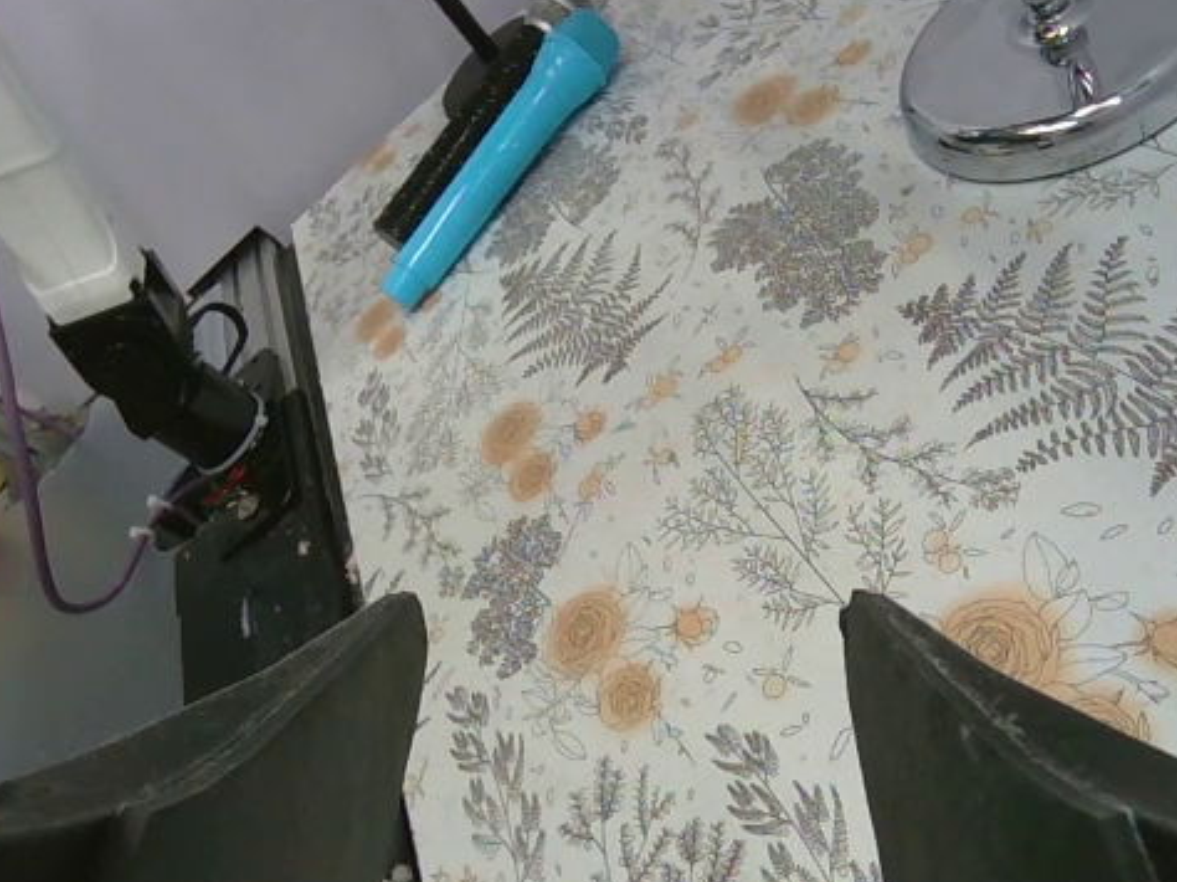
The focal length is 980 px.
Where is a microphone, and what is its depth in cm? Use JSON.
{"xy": [577, 58], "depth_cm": 63.8}
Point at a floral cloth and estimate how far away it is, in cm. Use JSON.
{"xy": [753, 368], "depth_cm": 44.3}
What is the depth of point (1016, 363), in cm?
36.4
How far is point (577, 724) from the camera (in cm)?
39.3
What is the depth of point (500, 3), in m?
0.846
